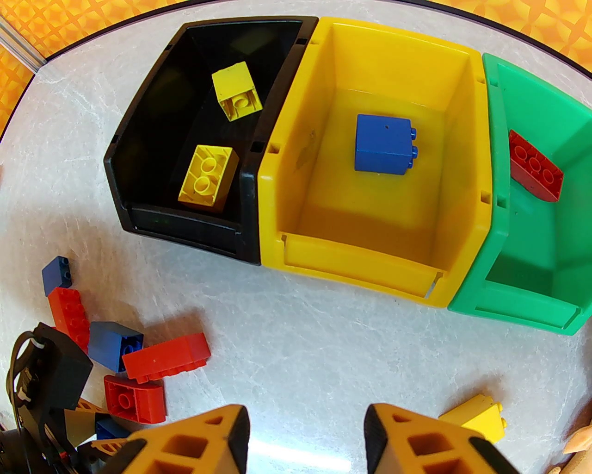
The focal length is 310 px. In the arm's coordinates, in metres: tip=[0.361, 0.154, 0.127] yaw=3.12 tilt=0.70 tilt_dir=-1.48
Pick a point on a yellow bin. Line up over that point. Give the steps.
Yellow bin: at (370, 273)
Where the gripper would land: (319, 362)
Offset right in the image: about 0.031 m
Offset up in the image: about 0.056 m
Image right, in the arm's axes = (cos(yaw), sin(yaw)) = (cos(3.12), sin(3.12)) = (-1.000, 0.022)
Image up, in the arm's axes = (-sin(yaw), cos(yaw)) = (-0.022, -1.000)
Move = offset right * image right + offset up * image up = 0.031 * (-1.000, 0.022) + 0.056 * (-0.022, -1.000) = (-0.032, -0.055) m
Target = tip + move = (0.361, 0.154) + (-0.032, -0.055) = (0.329, 0.099) m
Distance to move = sqrt((-0.032)^2 + (-0.055)^2) = 0.064 m
Lined up to begin with (within 0.02 m)? 0.064 >= 0.02, so no
